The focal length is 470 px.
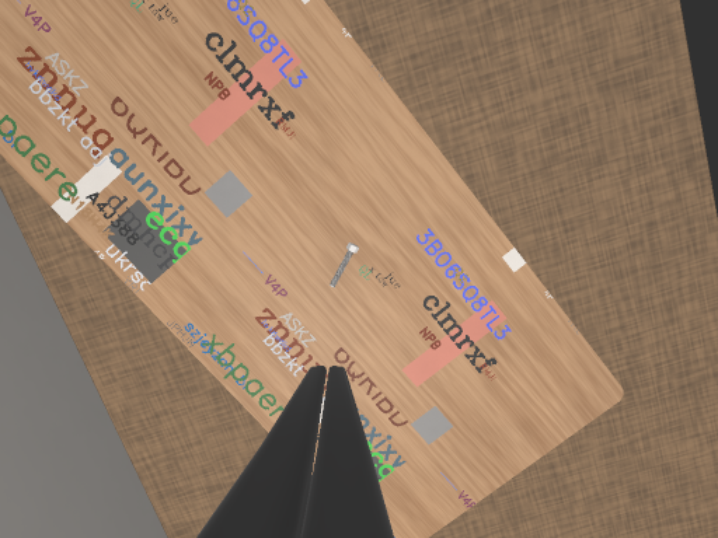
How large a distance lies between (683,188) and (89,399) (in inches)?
34.36

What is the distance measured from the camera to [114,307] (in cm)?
37.2

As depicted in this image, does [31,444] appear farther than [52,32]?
Yes

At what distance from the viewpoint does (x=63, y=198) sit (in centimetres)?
35.4

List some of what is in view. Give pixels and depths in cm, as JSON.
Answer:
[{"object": "bolt", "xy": [344, 264], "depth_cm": 36.2}]

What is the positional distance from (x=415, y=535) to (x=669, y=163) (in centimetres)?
37.1

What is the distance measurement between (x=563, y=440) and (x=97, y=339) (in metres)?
0.39

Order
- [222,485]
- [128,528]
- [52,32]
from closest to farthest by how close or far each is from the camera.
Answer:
[52,32]
[222,485]
[128,528]

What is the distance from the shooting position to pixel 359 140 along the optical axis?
349 mm

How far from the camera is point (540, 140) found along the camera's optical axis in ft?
1.15

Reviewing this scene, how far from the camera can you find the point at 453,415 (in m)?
0.39

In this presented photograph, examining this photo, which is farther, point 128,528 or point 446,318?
point 128,528

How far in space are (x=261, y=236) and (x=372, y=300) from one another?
0.10 meters

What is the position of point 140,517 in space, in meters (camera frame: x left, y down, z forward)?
(0.383, 0.437, 0.827)

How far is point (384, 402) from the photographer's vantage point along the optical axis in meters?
0.39

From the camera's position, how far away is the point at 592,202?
0.36 m

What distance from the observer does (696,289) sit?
0.38m

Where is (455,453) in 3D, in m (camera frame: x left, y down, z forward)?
(-0.082, 0.157, 0.402)
